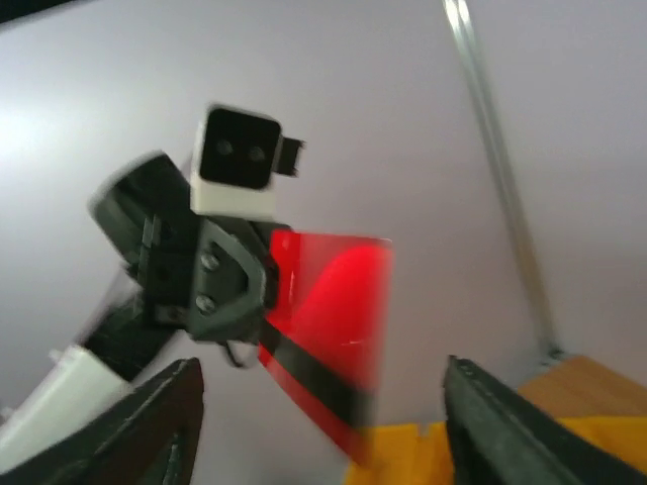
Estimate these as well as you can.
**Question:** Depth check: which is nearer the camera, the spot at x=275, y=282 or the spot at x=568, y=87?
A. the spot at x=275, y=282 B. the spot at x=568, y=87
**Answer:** A

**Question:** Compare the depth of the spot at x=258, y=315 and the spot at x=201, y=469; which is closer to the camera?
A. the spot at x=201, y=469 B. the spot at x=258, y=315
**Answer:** B

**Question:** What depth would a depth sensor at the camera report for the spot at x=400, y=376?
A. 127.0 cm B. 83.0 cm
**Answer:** B

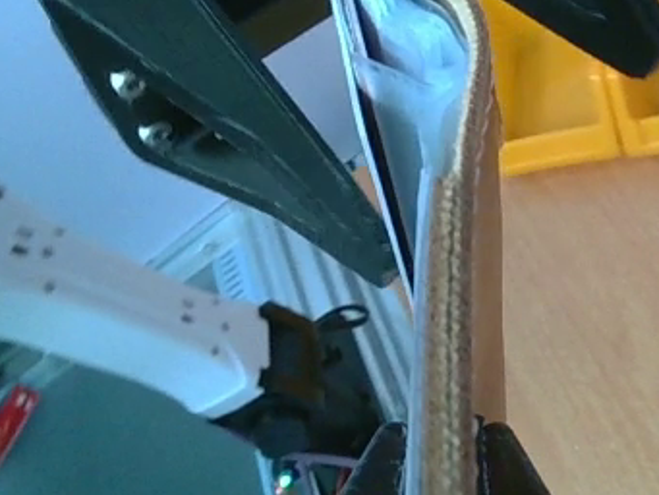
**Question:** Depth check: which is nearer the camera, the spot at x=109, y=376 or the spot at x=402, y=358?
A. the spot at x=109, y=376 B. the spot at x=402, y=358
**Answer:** B

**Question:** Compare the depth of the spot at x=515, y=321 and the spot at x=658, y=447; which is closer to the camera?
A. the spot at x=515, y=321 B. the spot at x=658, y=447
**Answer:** B

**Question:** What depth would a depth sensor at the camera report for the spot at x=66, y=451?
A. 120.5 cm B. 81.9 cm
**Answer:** B

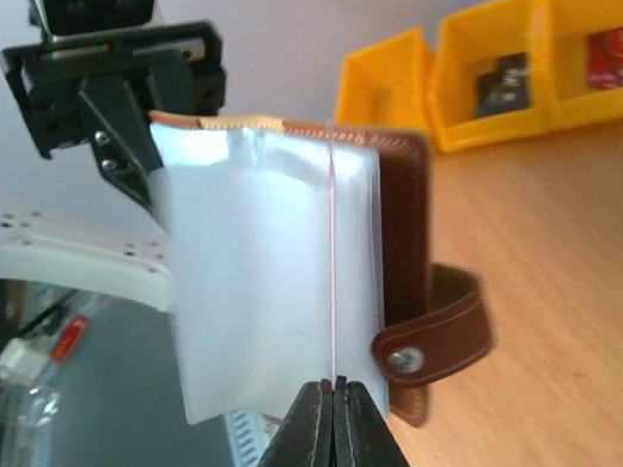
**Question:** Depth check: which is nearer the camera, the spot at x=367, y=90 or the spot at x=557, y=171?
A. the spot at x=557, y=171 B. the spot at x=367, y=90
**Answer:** A

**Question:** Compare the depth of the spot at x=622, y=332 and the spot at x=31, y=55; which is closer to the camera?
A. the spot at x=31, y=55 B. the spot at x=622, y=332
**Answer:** A

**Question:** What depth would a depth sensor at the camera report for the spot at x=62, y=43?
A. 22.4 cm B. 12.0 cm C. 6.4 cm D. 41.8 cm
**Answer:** A

